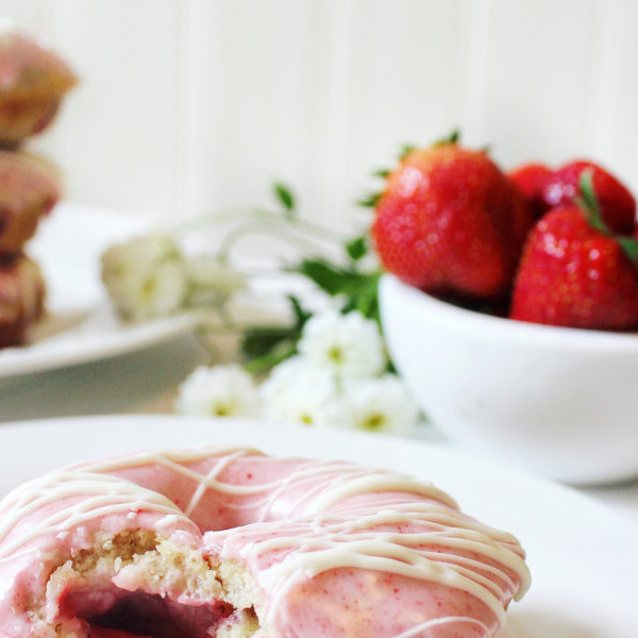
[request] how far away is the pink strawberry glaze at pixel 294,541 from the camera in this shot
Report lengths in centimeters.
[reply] About 24.8 centimeters
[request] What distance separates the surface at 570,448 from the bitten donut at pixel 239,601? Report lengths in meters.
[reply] About 0.109 meters
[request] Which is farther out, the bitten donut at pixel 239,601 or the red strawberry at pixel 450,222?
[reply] The red strawberry
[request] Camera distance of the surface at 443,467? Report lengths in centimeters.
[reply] About 32.9 centimeters
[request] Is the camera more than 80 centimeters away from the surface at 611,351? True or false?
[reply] False
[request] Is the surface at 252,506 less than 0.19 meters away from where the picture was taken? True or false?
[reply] False
